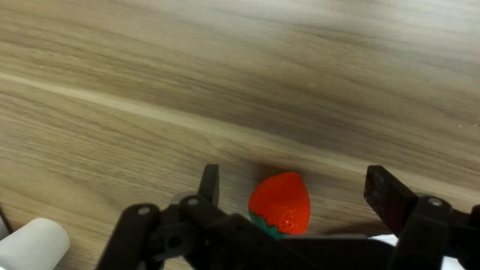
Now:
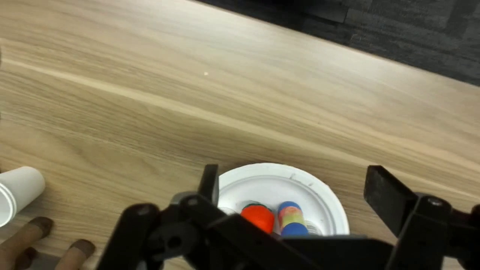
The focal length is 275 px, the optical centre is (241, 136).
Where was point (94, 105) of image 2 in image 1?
[128, 138]
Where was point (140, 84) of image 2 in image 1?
[198, 105]
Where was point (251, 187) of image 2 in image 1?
hidden
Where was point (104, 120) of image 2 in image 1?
[144, 159]
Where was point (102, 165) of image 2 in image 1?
hidden
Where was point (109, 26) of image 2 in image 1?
[143, 7]
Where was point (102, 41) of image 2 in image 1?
[134, 36]
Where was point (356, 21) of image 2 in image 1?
out of view
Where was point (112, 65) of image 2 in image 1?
[152, 75]
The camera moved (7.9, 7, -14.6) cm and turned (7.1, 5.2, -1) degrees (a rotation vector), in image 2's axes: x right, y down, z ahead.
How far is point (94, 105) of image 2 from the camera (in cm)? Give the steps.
Match in image 1: (128, 138)
Lens distortion: small
Without the rotation = (128, 138) rotated by (-7.1, -5.2, 1) degrees = (96, 171)
Parallax in y = 171 - 105 = 66 px
Pixels from centre = 171 - 136 = 35 px
Depth = (focal length · move down - pixels from centre · move ahead) / parallax = (275 · 7 - 35 · (-14.6)) / 66 = (1925 - (-511)) / 66 = 2436 / 66 = 36.9 cm
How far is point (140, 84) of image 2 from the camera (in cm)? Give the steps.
Match in image 1: (198, 105)
Lens distortion: small
Without the rotation = (198, 105) rotated by (-7.1, -5.2, 1) degrees = (173, 138)
Parallax in y = 138 - 84 = 54 px
Pixels from centre = 138 - 136 = 2 px
Depth = (focal length · move down - pixels from centre · move ahead) / parallax = (275 · 7 - 2 · (-14.6)) / 54 = (1925 - (-29.2)) / 54 = 1954.2 / 54 = 36.2 cm
